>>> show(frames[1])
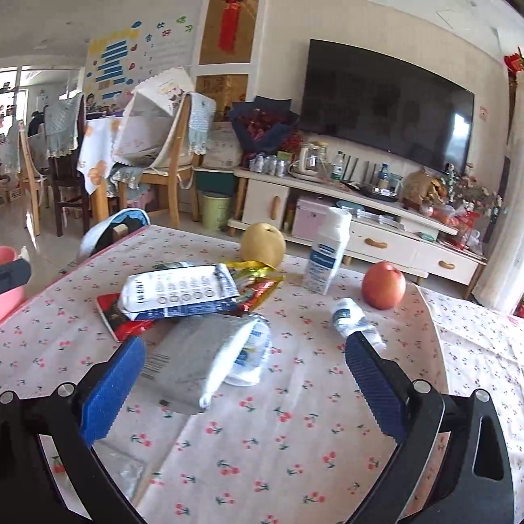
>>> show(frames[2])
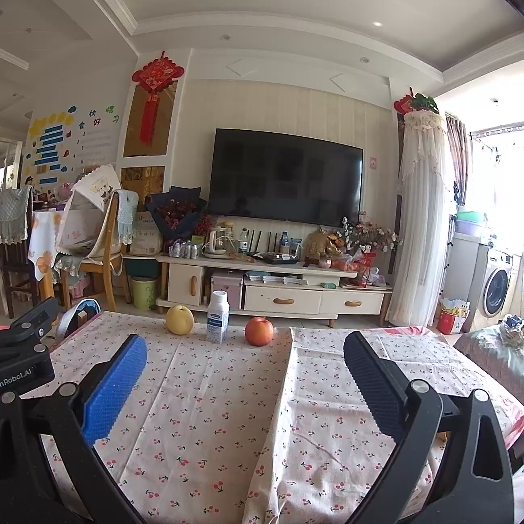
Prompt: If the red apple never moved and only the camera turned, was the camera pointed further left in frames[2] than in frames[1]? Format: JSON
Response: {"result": "no"}

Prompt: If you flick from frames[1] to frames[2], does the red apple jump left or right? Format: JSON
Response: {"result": "left"}

